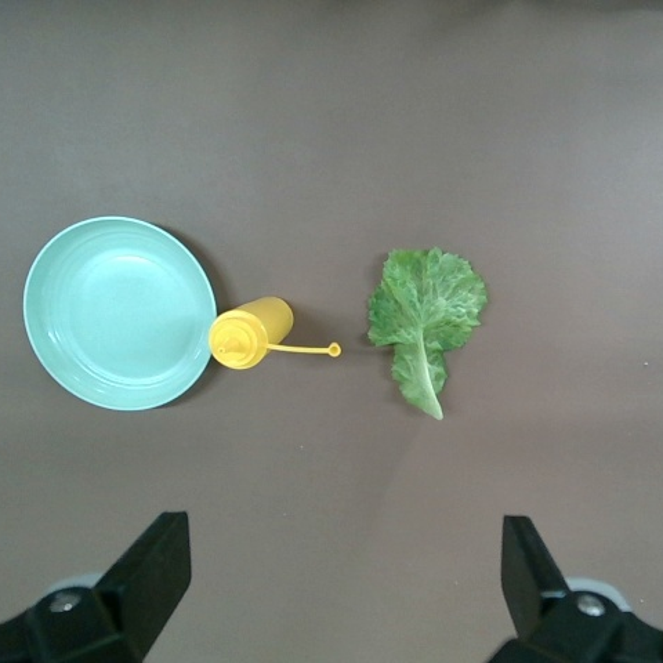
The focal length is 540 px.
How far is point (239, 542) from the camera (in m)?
0.604
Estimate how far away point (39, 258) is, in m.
0.527
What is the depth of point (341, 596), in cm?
61.4
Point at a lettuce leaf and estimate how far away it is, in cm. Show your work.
Location: (427, 303)
Edges: (396, 381), (447, 253)
Apparent size = √((447 - 396)² + (381 - 253)²) = 138 px
Physical size ≈ 14.1 cm
Depth = focal length · physical size / apparent size = 540 · 14.1 / 138 = 55.2 cm
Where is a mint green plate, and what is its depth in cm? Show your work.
Location: (120, 310)
Edges: (119, 217), (119, 409)
Apparent size = 409 - 217 = 192 px
Physical size ≈ 19.8 cm
Depth = focal length · physical size / apparent size = 540 · 19.8 / 192 = 55.7 cm
